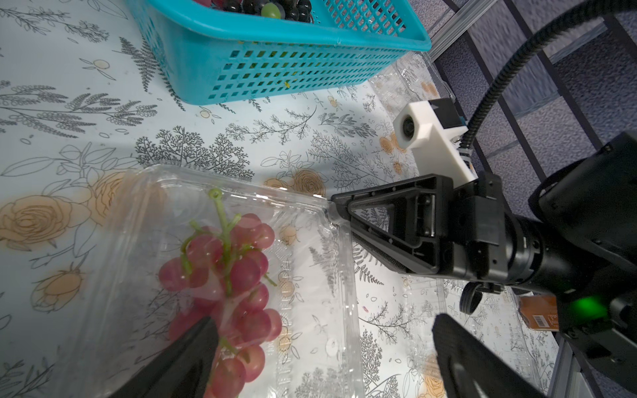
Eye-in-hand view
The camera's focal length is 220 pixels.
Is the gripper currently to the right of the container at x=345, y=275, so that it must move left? No.
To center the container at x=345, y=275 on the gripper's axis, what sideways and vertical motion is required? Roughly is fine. 2 centimetres right; 8 centimetres down.
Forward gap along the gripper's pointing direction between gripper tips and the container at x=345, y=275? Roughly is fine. About 11 centimetres.
